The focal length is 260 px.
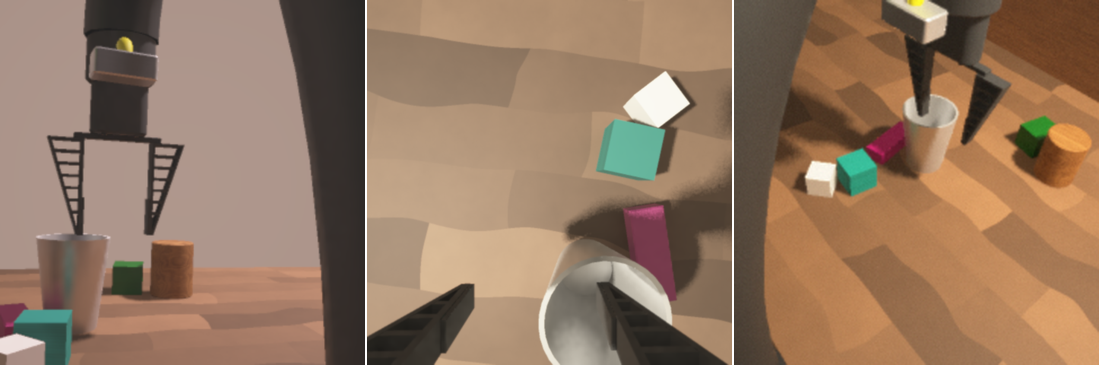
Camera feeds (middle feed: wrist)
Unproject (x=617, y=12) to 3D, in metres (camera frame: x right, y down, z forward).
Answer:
(0.062, -0.155, 0.239)

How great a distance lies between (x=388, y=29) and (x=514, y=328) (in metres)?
0.292

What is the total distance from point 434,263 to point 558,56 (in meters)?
0.218

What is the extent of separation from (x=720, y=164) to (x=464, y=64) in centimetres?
25.2

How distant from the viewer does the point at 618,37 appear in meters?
0.239

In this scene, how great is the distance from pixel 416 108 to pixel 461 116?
40mm

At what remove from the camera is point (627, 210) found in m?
0.225

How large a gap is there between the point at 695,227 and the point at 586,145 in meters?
0.126

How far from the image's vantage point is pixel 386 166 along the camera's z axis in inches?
9.56

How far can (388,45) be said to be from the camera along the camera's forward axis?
24.2 centimetres

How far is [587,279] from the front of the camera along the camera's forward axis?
0.237 meters

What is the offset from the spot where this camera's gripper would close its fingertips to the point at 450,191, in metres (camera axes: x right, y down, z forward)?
(-0.082, -0.053, 0.098)

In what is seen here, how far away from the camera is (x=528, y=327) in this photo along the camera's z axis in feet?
0.795

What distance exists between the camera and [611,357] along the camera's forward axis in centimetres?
16.6

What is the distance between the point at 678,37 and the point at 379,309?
36.6 cm

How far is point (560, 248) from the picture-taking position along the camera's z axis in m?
0.241

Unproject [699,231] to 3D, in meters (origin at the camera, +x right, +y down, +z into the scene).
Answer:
(0.140, 0.046, 0.239)

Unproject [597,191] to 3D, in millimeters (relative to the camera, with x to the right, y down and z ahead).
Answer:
(44, 8, 240)

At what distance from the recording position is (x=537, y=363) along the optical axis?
0.243 m
